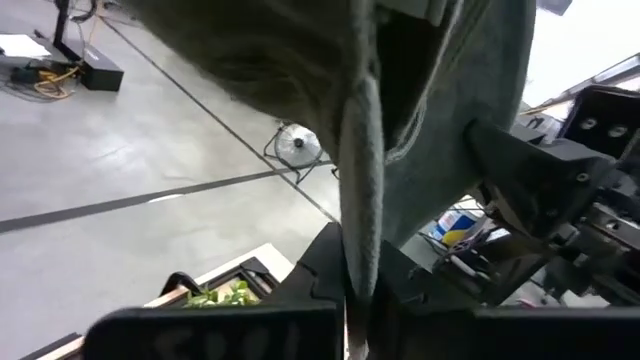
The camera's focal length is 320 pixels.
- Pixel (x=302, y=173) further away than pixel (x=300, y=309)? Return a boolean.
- True
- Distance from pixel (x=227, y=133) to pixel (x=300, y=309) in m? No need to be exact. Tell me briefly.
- 3.6m or so.
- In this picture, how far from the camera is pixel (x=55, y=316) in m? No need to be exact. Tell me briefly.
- 1.3m from the camera.
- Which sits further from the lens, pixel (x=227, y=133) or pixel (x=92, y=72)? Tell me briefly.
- That's pixel (x=227, y=133).
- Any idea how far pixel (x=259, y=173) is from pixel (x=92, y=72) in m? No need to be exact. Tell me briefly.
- Estimated: 1.6m.
